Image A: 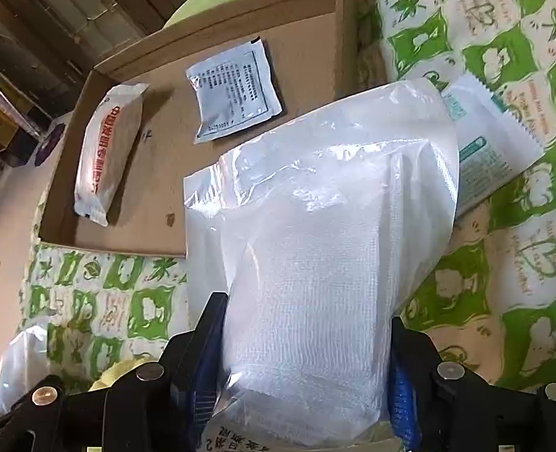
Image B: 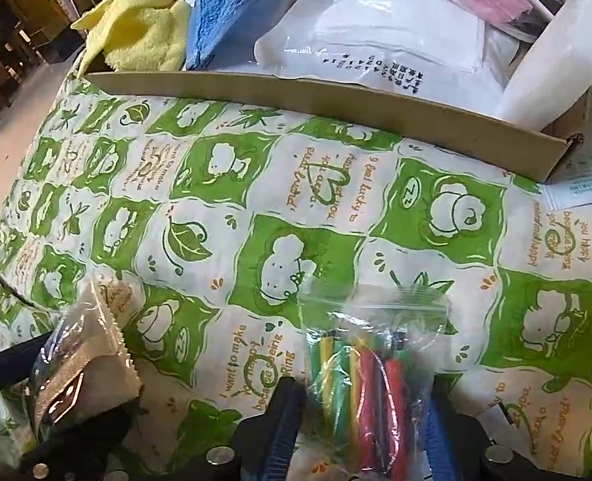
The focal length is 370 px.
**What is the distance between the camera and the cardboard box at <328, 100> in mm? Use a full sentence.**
Looking through the camera, the cardboard box at <328, 100> is about 144 millimeters away.

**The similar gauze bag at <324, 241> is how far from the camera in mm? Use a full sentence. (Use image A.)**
The similar gauze bag at <324, 241> has a depth from the camera of 102 millimeters.

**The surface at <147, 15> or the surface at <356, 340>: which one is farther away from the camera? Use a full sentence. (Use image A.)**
Comparing the surface at <356, 340> and the surface at <147, 15>, the more distant object is the surface at <147, 15>.

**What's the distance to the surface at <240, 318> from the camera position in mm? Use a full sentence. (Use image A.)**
Measured from the camera, the surface at <240, 318> is 99 millimeters away.

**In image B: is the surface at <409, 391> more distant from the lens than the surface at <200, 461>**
Yep.

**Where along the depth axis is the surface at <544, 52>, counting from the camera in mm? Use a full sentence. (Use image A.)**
The surface at <544, 52> lies at roughly 140 millimeters from the camera.

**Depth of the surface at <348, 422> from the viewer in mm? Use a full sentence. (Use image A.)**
The photo places the surface at <348, 422> at a depth of 81 millimeters.

